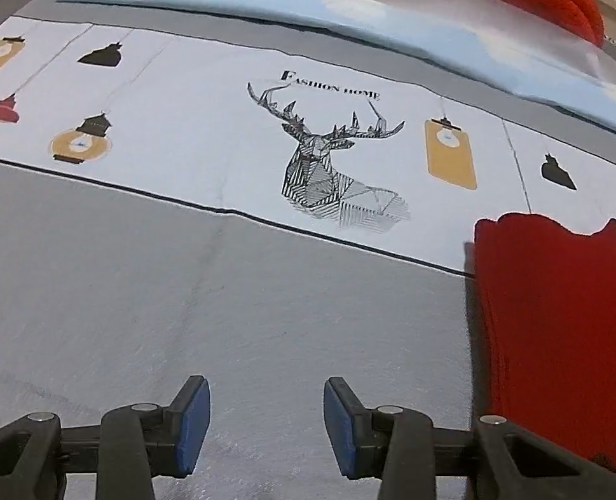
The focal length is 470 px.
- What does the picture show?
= A robot gripper faces a grey cover printed with a deer and hanging lamps, with a red fabric item on the right.
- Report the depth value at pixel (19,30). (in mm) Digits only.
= 551
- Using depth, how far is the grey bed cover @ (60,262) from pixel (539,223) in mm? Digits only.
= 440
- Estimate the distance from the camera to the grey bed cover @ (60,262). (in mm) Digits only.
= 331
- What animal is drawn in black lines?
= A deer with antlers
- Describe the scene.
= A grey fabric surface with a white printed band stretches out in front of a black gripper with blue-tipped fingers. The band shows a line-drawn deer and hanging lamps, and a red knitted-looking cloth item sits at the right. Light blue fabric and something red are visible along the top.
